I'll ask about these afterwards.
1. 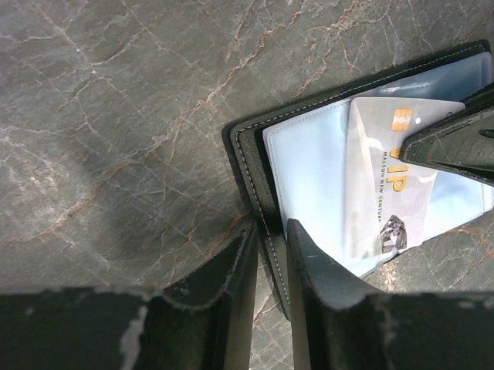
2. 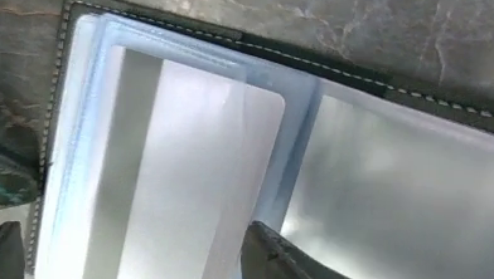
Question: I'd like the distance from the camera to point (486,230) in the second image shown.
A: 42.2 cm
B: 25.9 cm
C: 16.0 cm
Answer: C

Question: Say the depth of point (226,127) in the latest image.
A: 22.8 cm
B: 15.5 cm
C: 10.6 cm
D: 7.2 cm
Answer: B

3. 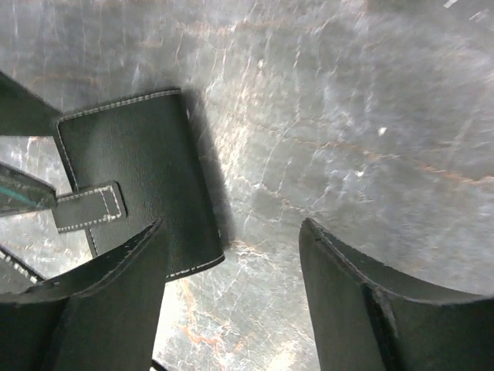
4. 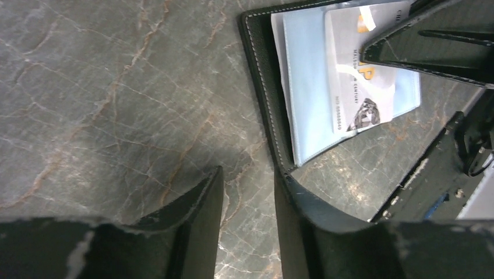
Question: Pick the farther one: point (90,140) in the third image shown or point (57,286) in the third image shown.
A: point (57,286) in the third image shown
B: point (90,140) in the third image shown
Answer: B

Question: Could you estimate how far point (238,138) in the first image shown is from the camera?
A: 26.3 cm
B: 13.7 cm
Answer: B

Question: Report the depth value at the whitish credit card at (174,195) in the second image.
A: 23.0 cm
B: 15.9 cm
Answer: B

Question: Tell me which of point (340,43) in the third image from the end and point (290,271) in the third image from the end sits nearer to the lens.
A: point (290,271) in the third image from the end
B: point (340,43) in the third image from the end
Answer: A

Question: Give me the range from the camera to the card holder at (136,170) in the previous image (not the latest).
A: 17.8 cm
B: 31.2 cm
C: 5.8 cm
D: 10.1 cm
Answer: A

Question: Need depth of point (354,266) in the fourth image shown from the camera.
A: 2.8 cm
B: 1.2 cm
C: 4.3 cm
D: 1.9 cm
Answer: C

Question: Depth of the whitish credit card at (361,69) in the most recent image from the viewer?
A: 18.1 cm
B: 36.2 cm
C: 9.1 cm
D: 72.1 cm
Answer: A

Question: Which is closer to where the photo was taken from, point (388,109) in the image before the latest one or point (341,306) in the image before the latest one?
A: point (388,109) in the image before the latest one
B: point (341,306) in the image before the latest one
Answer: B

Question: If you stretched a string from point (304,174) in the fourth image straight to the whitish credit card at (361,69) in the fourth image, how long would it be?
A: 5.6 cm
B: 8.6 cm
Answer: B

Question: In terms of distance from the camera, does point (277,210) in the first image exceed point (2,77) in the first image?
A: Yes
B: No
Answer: A

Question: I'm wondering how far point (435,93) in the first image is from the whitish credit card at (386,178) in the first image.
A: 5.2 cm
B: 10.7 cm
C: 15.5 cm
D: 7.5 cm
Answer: A

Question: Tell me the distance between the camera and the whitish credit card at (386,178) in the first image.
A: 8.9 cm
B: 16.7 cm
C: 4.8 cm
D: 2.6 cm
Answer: B

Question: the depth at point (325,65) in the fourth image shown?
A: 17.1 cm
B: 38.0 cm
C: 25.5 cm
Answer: A

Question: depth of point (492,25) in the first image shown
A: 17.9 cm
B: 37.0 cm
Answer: A

